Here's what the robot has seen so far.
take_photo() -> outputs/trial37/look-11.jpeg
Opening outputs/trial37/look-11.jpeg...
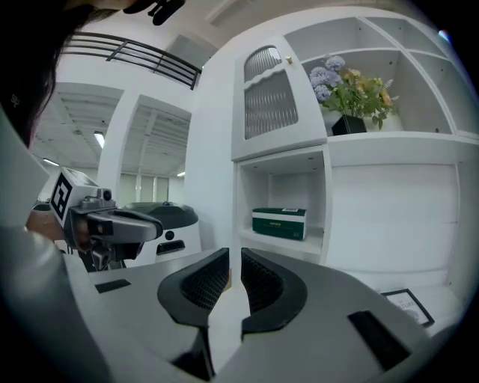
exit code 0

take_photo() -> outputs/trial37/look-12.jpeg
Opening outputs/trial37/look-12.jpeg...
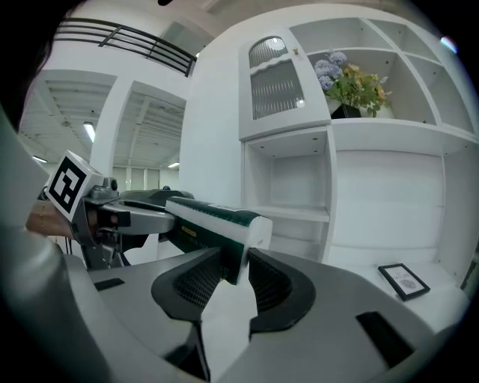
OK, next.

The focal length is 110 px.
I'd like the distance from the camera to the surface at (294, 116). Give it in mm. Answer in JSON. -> {"estimate_mm": 274}
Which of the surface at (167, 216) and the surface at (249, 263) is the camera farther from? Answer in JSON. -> {"estimate": "surface at (167, 216)"}
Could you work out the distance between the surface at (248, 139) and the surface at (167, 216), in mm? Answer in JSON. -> {"estimate_mm": 358}
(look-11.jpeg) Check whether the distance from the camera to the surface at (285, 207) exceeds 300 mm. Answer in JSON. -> {"estimate": true}
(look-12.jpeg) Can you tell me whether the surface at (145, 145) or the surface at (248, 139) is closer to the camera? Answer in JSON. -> {"estimate": "surface at (248, 139)"}
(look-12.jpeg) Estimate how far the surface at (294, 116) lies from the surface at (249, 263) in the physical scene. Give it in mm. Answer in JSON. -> {"estimate_mm": 366}
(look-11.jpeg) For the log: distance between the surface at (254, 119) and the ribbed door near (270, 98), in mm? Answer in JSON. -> {"estimate_mm": 91}
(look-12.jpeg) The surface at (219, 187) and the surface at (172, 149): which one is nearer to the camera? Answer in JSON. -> {"estimate": "surface at (219, 187)"}
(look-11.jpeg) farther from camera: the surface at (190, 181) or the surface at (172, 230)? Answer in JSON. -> {"estimate": "surface at (190, 181)"}
